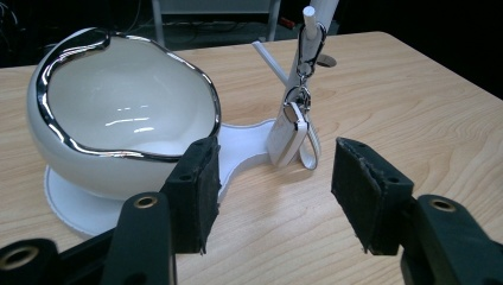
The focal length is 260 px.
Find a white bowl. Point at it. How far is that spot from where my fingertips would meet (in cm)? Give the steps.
Where the fingertips would meet: at (273, 159), depth ≈ 11.4 cm
White bowl: at (122, 103), depth ≈ 23.5 cm
Forward = object depth - fingertip depth = 23.5 - 11.4 = 12.1 cm
Right of the fingertips ≈ -12.8 cm
Down from the fingertips ≈ -4.3 cm
Distance = √(forward² + right² + down²) = √(12.1² + (-12.8)² + (-4.3)²) = 18.1 cm
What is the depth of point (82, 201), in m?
0.212
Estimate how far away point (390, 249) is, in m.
0.075
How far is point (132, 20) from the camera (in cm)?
170.9
